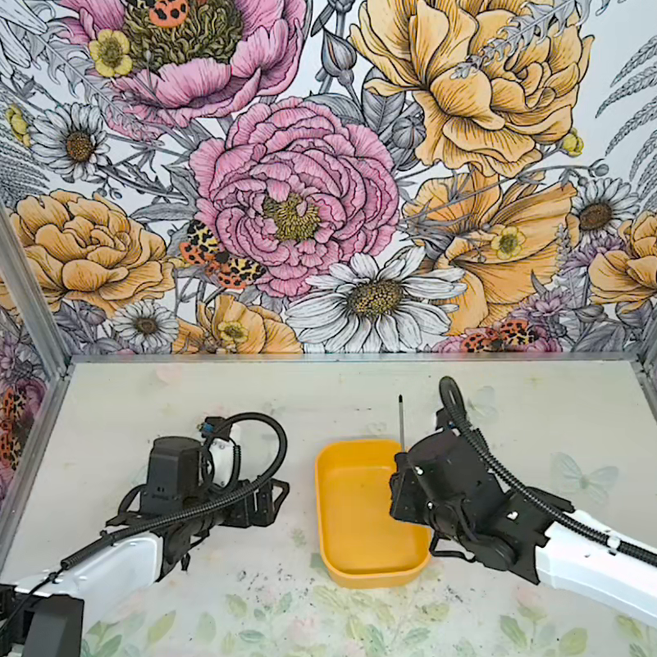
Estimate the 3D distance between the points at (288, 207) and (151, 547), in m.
0.63
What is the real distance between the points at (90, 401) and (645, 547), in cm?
96.5
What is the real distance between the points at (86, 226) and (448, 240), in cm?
61.7
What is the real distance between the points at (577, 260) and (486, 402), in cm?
29.7
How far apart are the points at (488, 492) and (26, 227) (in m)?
0.89
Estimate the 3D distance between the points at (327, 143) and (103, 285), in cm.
49.1
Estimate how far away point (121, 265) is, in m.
1.12
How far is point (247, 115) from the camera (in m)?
0.92
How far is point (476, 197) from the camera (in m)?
1.02
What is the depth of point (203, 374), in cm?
123.6
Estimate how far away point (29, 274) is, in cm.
111.2
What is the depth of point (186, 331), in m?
1.23
